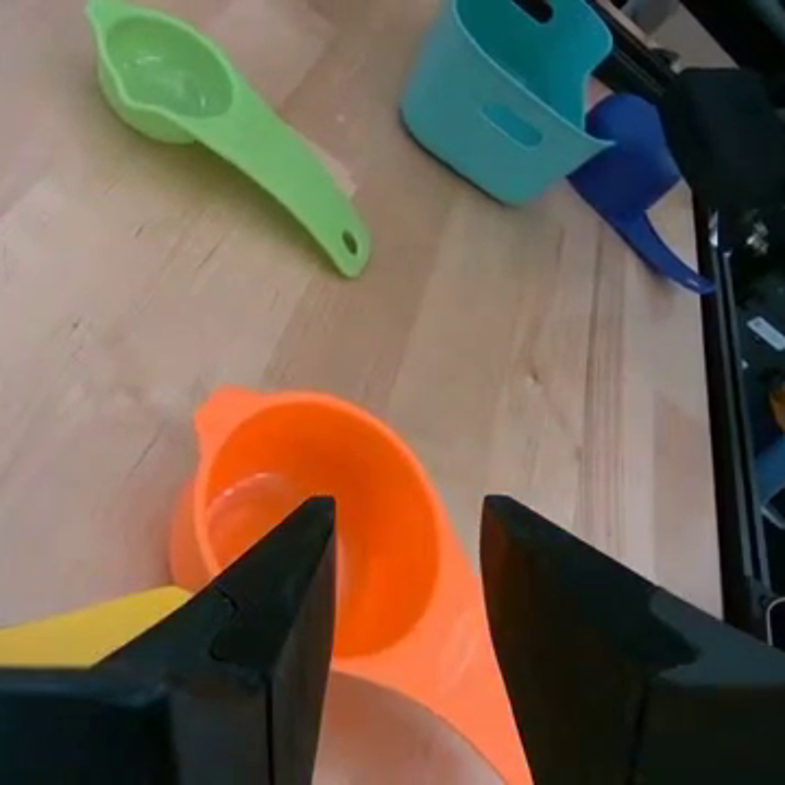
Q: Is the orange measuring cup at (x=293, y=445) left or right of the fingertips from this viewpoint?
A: left
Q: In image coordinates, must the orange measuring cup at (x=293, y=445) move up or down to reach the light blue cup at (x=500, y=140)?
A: up
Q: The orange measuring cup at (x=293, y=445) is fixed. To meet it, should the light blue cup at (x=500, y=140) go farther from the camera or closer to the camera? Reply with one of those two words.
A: closer
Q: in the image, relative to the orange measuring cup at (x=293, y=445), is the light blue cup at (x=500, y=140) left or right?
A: right
